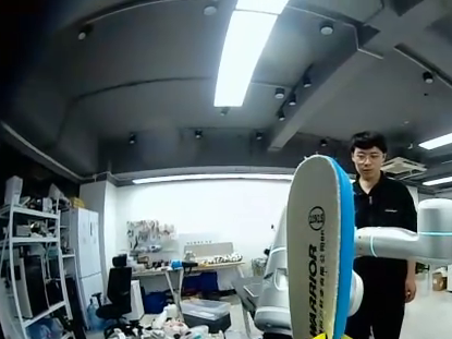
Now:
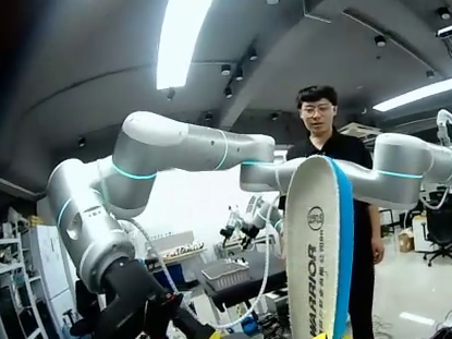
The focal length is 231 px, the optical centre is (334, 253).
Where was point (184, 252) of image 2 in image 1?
[222, 262]
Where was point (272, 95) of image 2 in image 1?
[323, 122]
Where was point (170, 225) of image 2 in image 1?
[211, 233]
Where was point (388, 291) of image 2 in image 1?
[415, 328]
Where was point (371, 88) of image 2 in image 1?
[418, 124]
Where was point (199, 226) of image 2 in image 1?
[240, 239]
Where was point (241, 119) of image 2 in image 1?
[291, 142]
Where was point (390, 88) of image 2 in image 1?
[436, 125]
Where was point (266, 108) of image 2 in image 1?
[316, 134]
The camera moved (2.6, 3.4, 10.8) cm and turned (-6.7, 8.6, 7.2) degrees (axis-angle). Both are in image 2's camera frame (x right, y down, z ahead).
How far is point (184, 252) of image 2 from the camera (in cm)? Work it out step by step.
In image 1: (222, 262)
Lens distortion: too large to triangulate
Depth by eye ~ 364.5 cm
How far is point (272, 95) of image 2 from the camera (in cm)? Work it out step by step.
In image 1: (323, 122)
Lens distortion: too large to triangulate
Depth by eye ~ 357.5 cm
